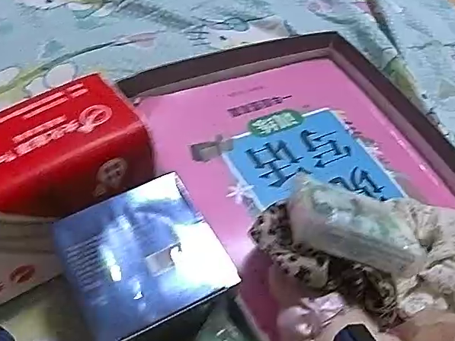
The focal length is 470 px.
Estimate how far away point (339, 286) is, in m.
0.245
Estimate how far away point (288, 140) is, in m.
0.352
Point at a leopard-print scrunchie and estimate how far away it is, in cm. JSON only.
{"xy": [335, 275], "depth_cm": 24.4}
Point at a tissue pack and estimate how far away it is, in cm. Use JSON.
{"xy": [358, 225], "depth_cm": 22.9}
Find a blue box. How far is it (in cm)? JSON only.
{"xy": [141, 259], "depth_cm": 22.3}
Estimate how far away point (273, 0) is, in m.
0.481
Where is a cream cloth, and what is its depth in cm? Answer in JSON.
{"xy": [450, 244], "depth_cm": 26.0}
